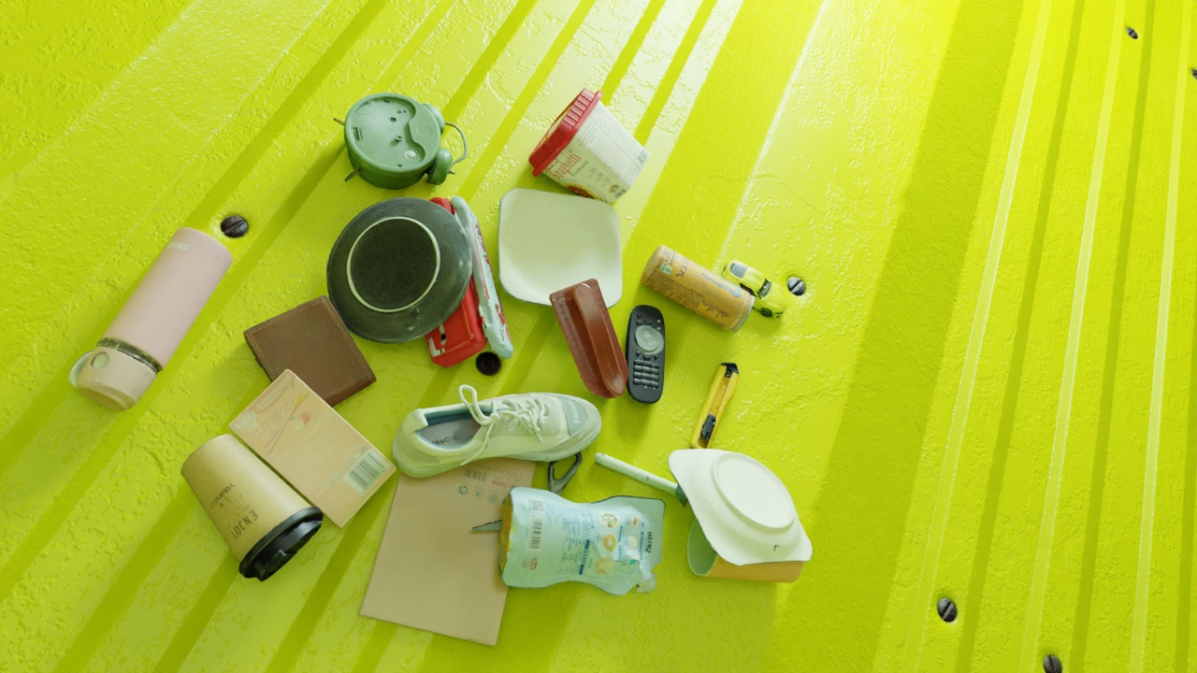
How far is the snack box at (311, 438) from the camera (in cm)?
90.2
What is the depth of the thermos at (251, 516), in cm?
84.9
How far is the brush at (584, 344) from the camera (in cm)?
103.0
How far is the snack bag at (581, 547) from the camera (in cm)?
95.3
